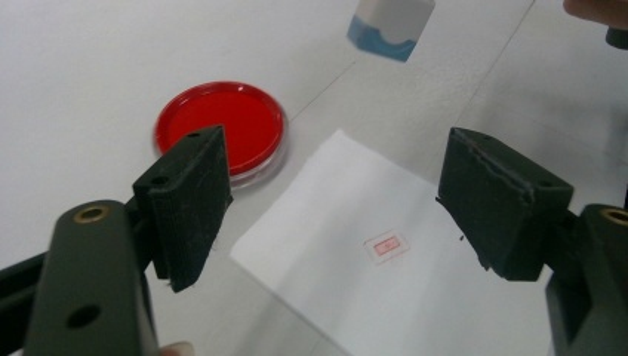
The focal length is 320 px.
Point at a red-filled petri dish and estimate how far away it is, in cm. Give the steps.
Position in the image: (230, 104)
Opposite edges: (171, 101), (281, 156)
Size in the image = sqrt((281 - 171)^2 + (156 - 101)^2) = 123 px
Actual size ≈ 7.7 cm
Depth = focal length * actual size / size in the image = 320 * 7.7 / 123 = 20.0 cm
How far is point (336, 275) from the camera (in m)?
0.158
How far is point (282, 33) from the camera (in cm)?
27.4
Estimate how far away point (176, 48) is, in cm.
25.3
